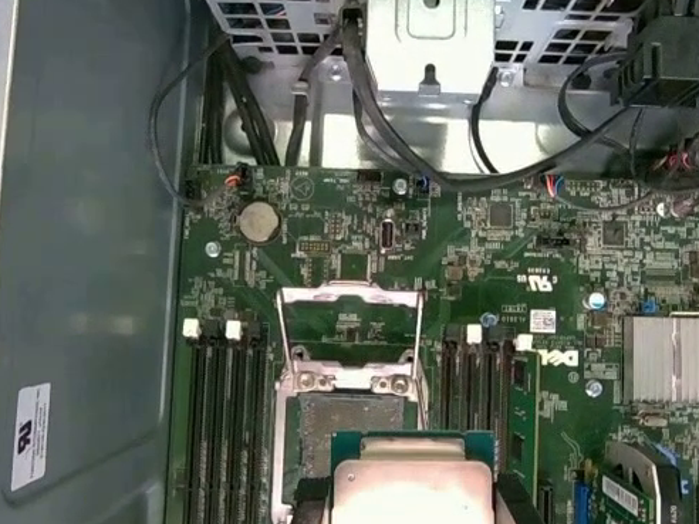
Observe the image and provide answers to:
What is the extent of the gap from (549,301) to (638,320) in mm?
43

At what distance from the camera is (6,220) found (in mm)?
154

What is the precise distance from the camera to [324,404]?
10.92 inches

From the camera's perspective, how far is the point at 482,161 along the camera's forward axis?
0.965 ft

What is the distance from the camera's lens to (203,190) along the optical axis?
29.4cm

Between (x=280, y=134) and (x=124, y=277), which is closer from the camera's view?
(x=124, y=277)

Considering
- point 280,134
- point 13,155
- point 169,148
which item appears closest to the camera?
point 13,155

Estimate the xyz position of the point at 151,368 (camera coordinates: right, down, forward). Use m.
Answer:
(-0.092, 0.049, 0.265)

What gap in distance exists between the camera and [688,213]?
0.912 feet

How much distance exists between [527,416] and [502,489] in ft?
0.377

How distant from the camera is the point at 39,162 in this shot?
16.8 cm

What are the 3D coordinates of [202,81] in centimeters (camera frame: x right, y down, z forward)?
(-8.0, -9.9, 31.5)

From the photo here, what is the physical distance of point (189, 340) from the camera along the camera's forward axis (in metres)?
0.274

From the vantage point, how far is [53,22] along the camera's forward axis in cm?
16.8

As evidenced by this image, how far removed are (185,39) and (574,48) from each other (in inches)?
7.79

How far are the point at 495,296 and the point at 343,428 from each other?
10.0 centimetres

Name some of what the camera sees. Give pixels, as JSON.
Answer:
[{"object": "cpu cover", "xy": [350, 298]}]

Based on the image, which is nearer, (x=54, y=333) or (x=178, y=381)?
(x=54, y=333)
